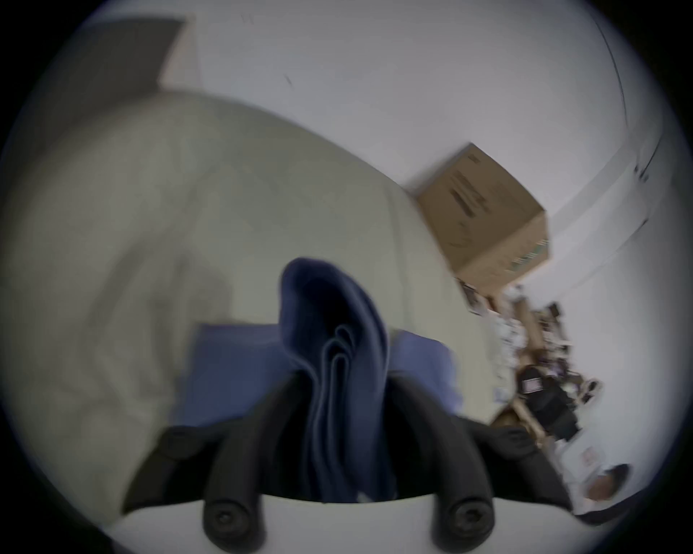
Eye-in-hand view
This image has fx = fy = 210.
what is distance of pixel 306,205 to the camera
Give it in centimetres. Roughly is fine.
42 cm.
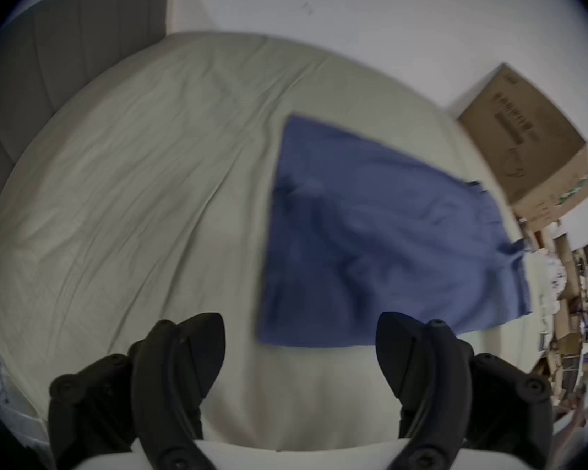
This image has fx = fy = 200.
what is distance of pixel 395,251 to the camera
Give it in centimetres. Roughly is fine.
22 cm.
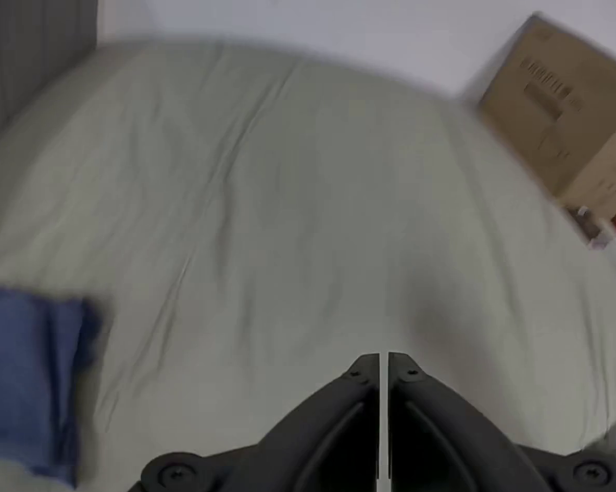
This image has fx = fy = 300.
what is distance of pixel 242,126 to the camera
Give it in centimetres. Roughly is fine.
48 cm.
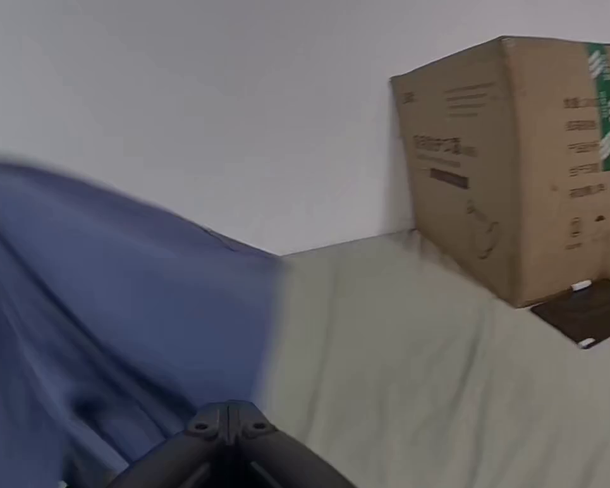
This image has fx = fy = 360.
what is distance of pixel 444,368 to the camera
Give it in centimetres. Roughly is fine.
53 cm.
